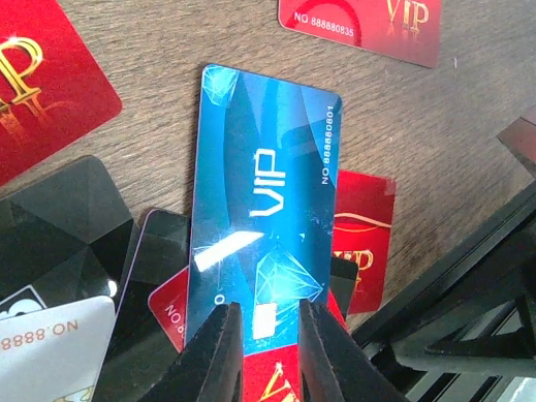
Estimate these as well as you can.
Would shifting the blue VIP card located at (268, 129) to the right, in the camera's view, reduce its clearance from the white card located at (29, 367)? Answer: No.
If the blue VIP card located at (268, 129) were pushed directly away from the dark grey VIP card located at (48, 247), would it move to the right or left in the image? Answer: Right.
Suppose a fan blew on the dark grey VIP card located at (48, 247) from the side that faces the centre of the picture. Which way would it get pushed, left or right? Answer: Left.
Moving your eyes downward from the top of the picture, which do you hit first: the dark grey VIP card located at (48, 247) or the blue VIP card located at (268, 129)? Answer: The blue VIP card.
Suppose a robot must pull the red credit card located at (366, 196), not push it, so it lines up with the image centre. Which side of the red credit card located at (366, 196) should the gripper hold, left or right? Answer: Left.
